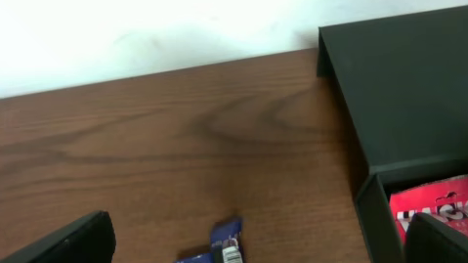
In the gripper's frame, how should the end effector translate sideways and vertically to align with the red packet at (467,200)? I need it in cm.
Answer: 18.2 centimeters to the right / 11.2 centimeters down
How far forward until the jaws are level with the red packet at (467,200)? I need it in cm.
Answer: 14.2 centimeters
